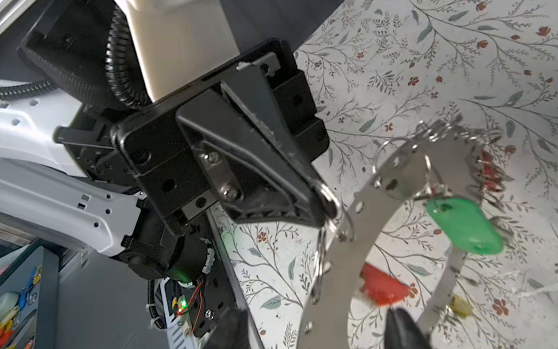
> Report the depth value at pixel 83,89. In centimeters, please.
About 23.3 cm.
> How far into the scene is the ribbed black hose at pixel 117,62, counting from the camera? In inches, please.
About 8.5 in.
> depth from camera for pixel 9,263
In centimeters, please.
About 93.8 cm.
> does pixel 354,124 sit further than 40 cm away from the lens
Yep.
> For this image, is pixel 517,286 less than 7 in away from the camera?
Nope.
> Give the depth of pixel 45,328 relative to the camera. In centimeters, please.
About 76.2 cm.
